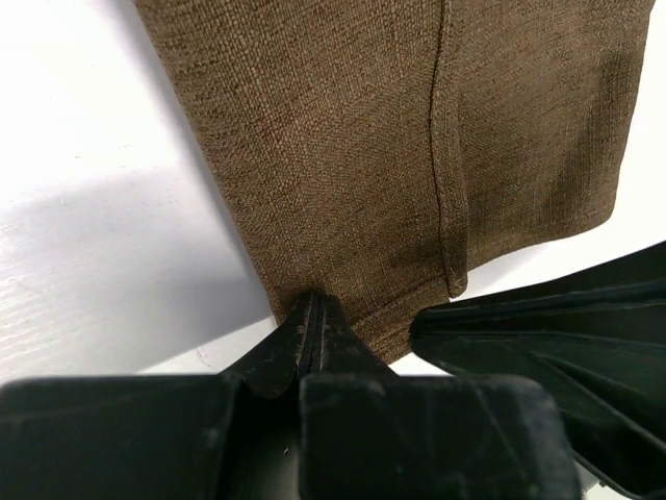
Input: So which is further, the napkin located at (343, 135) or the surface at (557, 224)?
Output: surface at (557, 224)
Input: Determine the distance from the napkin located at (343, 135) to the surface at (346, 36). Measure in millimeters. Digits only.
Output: 27
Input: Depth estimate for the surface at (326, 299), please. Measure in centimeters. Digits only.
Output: 13.4
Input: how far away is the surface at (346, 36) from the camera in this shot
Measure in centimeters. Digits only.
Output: 10.6
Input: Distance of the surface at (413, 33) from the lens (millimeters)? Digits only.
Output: 114
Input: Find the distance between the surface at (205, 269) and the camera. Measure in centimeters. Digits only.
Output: 12.5
